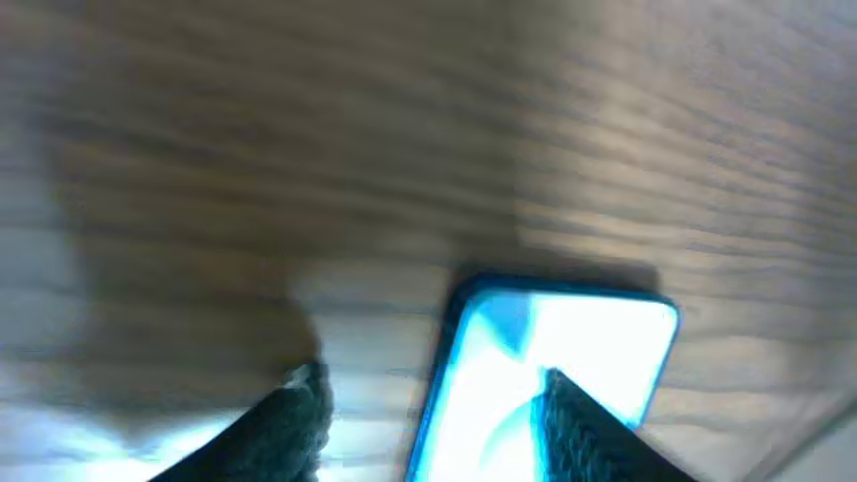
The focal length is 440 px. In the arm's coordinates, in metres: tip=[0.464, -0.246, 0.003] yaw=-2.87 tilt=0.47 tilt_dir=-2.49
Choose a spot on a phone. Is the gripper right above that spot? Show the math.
Phone: pixel (528, 327)
Where the gripper would land: (407, 368)
Gap right in the image ≈ 0.028 m
Gap up in the image ≈ 0.009 m
Image right, in the arm's axes = (cos(yaw), sin(yaw)) = (cos(-2.87), sin(-2.87)) = (-0.963, -0.268)
Image up, in the arm's axes = (-sin(yaw), cos(yaw)) = (0.268, -0.963)
Move = gap right · image right + gap up · image up = 0.028 · (-0.963, -0.268) + 0.009 · (0.268, -0.963) = (-0.025, -0.016) m
New position = tip + move = (0.464, -0.246) + (-0.025, -0.016) = (0.439, -0.262) m
Length of the move = √((-0.025)² + (-0.016)²) = 0.030 m
Lined up (within 0.02 m)? 0.030 ≥ 0.02, so no
